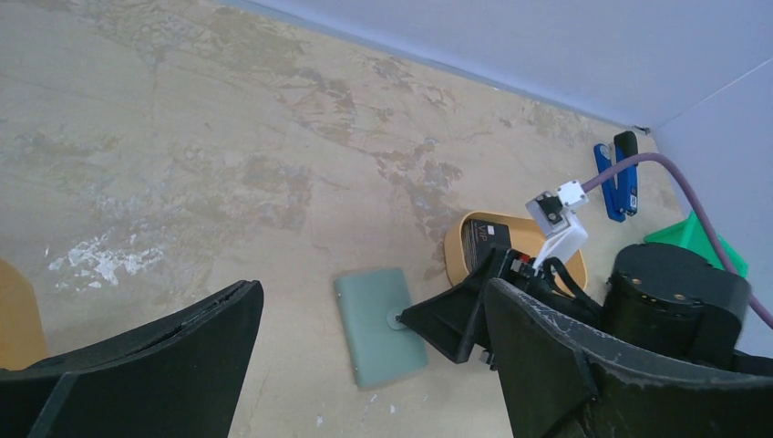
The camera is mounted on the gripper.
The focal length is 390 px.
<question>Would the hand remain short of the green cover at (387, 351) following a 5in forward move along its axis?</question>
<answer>No.</answer>
